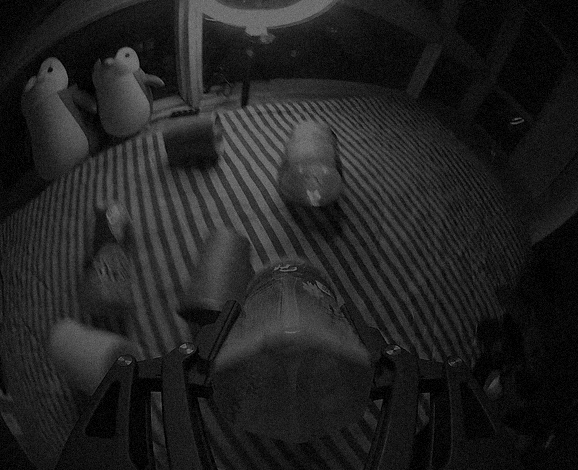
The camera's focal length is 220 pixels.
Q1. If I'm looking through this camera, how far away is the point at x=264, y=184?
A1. 31.4cm

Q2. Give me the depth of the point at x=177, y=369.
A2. 6.1cm

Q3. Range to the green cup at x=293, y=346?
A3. 6.5cm

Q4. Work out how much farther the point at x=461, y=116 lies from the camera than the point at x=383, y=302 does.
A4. 53.8cm

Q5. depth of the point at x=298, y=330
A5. 6.9cm

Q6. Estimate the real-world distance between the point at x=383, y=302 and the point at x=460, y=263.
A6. 19.4cm

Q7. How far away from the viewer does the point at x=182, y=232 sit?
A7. 25.8cm

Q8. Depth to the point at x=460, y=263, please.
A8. 30.7cm

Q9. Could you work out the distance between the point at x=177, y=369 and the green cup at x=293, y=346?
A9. 4.2cm

